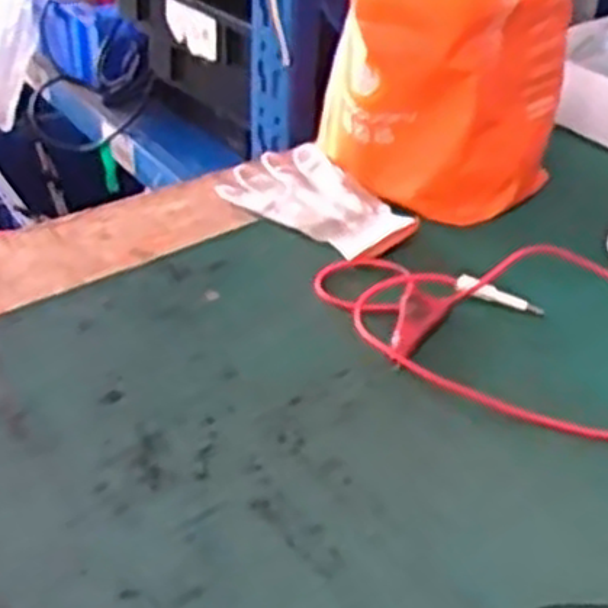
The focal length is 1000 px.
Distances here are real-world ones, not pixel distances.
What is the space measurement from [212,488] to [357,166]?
39.1 cm

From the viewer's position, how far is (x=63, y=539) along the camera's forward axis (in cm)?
59.5

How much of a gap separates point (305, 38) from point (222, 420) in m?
0.493

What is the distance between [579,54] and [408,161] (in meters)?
0.377

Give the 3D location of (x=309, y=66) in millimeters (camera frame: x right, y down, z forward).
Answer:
(6, -250, 1049)

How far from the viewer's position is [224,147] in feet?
4.395

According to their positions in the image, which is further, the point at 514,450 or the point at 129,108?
the point at 129,108

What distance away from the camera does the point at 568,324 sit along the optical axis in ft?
2.601

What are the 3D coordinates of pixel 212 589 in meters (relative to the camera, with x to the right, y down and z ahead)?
(-0.052, 0.163, 0.569)

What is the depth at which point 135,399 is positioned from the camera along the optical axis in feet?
2.297

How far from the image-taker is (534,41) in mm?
863

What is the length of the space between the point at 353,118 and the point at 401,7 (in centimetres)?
12.3

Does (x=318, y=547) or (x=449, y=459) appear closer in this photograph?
(x=318, y=547)

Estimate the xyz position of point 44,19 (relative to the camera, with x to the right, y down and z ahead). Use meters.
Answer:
(-0.386, -0.422, 1.485)

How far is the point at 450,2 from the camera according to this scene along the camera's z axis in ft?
2.576

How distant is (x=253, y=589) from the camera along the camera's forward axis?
1.877ft

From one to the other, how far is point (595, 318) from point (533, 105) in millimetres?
224

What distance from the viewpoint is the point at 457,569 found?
583mm

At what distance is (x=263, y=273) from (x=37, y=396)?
228 millimetres

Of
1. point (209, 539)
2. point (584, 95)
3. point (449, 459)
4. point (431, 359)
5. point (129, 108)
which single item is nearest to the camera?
point (209, 539)

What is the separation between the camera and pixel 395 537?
0.606m

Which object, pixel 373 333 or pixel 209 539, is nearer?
pixel 209 539

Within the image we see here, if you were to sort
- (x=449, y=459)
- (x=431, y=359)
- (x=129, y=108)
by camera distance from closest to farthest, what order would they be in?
(x=449, y=459) < (x=431, y=359) < (x=129, y=108)
